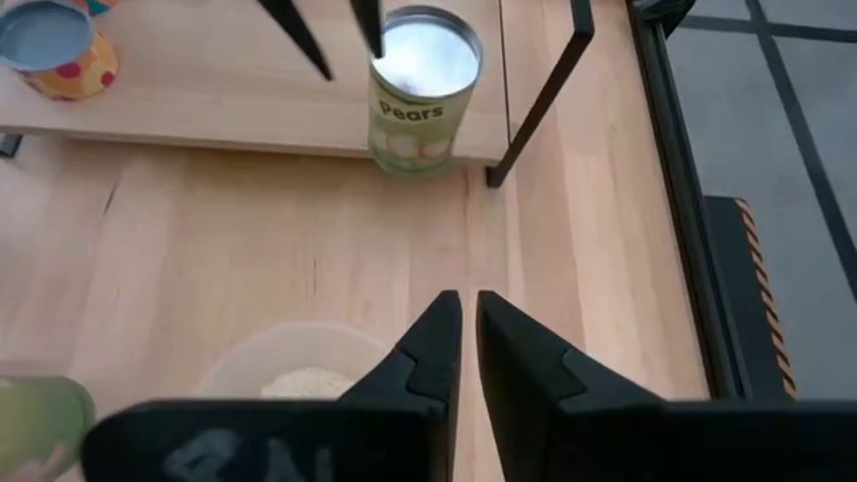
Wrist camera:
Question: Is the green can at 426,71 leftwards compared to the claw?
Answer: Yes

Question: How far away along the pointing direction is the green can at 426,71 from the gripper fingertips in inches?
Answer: 6.7 inches

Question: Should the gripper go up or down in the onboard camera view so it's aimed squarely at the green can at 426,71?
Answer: Up

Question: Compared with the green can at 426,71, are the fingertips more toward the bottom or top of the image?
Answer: Bottom

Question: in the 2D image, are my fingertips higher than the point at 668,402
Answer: Yes

